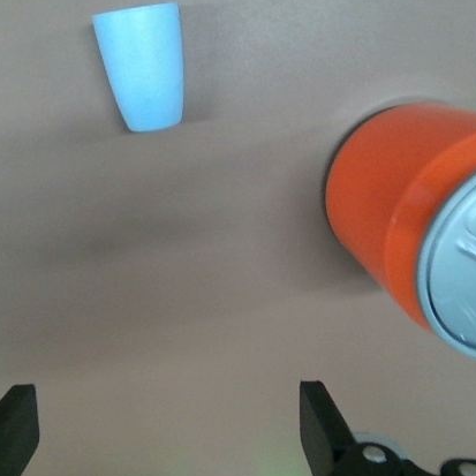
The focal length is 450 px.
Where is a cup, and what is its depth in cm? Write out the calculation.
Position in the image: (141, 45)
Endpoints: (134, 8), (154, 130)
Size in the image = sqrt((154 - 134)**2 + (130 - 8)**2) = 124 px
Real size ~ 10.4 cm
Distance from the camera = focal length * real size / size in the image = 450 * 10.4 / 124 = 37.7 cm
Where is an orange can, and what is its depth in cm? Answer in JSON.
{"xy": [445, 195], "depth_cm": 29.5}
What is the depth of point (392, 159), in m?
0.365
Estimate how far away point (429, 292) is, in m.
0.311
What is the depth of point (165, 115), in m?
0.409
